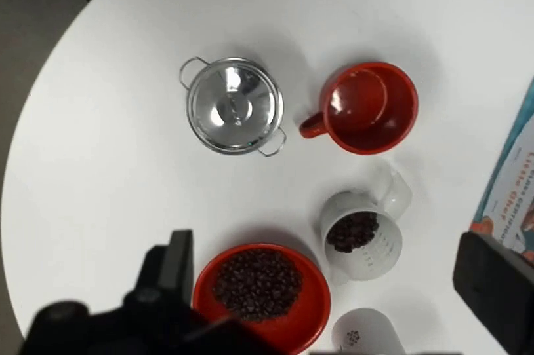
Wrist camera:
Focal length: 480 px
What sign is the red cup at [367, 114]'s horizontal offset from centre if rightward counts as positive, negative or positive?
Answer: positive
Suppose the image is rotated 180 degrees. Which of the red cup or the handle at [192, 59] would end up nearer the top edge?
Answer: the red cup
If the photo is trimmed a little at a time from the top, which of the red cup or the handle gets cut off first?
Answer: the handle
Suppose the left side of the image were blacked out. Would the red cup be hidden?
Answer: no
